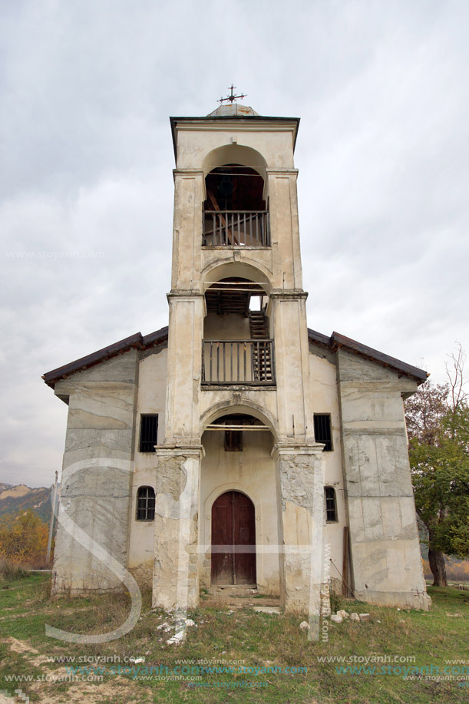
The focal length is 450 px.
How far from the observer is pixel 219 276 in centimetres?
1313

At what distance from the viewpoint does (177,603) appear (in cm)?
941

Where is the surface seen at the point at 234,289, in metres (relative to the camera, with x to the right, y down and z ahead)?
(0.00, -1.78, 12.65)

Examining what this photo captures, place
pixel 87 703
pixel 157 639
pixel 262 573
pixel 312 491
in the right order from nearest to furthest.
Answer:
1. pixel 87 703
2. pixel 157 639
3. pixel 312 491
4. pixel 262 573

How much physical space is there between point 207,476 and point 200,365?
3803mm

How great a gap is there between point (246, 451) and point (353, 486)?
3239 mm

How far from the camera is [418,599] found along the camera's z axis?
11898mm

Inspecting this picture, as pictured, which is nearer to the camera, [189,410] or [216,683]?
[216,683]

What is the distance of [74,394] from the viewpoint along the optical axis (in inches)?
558

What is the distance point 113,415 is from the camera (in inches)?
550

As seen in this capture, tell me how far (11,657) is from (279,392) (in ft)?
24.1

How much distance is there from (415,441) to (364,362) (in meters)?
5.80

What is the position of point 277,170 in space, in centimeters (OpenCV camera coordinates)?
(130, -546, 1350)

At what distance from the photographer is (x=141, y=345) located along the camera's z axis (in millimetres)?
14789

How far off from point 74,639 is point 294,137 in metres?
14.4

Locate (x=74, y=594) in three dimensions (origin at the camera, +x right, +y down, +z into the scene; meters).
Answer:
(-4.39, 6.64, 12.25)

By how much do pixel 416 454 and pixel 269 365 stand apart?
793 cm

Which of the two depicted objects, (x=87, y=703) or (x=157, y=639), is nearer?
(x=87, y=703)

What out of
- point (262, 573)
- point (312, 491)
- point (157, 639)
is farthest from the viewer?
point (262, 573)

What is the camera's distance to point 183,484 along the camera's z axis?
10.2m

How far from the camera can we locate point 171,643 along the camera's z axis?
25.7 feet

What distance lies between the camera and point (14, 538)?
2912cm
